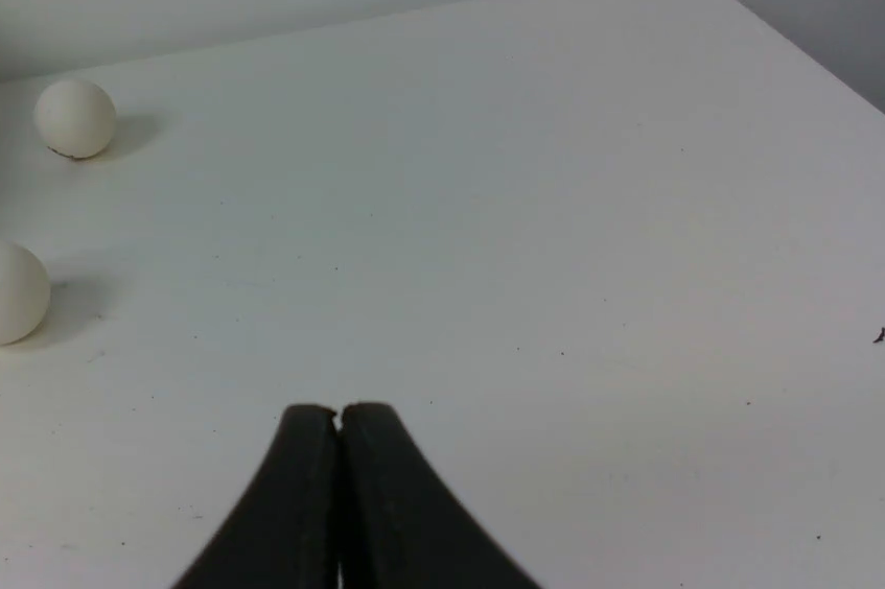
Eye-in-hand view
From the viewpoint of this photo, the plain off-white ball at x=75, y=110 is 18.2 inches away.
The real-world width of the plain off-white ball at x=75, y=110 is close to 1.5 inches.
